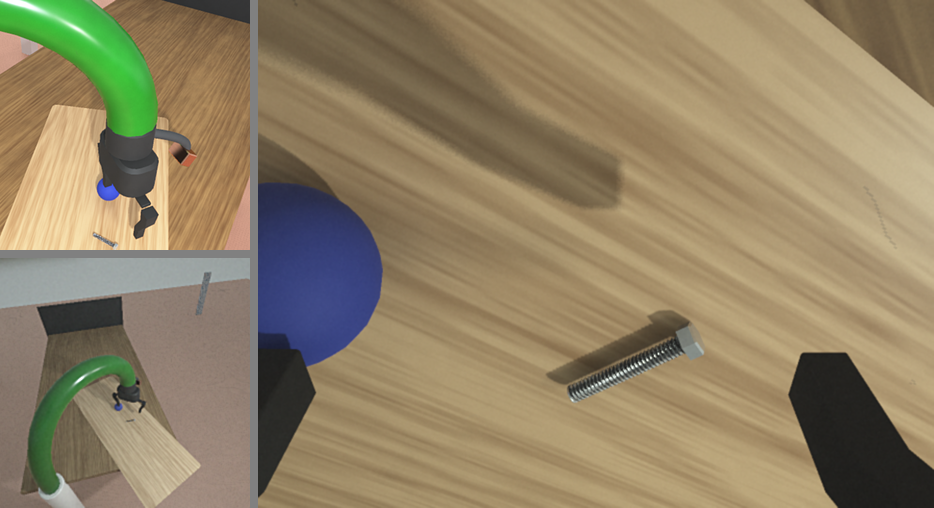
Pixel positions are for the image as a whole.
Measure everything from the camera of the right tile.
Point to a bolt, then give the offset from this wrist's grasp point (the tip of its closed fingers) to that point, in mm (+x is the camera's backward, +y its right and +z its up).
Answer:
(640,363), offset (-51, 22, -8)

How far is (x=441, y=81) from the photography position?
0.126 metres

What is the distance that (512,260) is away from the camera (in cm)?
15.3

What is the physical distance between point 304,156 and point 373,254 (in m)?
0.031

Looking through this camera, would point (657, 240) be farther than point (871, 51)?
Yes

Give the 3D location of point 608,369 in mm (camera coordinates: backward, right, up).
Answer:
(-172, 4, -35)

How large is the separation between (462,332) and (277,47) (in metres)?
0.087

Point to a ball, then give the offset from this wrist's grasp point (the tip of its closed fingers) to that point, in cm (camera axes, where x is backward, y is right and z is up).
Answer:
(312,270), offset (0.3, -4.8, 2.1)

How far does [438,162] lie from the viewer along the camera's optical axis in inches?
5.40

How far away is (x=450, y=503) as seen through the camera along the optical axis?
0.216 meters

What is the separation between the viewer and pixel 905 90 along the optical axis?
0.422 feet

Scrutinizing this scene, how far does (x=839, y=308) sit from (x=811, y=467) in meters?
0.076

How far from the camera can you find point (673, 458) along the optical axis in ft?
0.662

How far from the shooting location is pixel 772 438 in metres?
0.197

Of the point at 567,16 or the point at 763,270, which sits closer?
the point at 567,16

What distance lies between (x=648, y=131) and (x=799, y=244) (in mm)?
53

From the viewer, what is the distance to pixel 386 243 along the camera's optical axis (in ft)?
0.492

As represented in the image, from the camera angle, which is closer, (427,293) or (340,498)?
(427,293)

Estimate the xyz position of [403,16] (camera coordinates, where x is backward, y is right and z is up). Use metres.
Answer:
(-0.119, -0.041, 0.050)
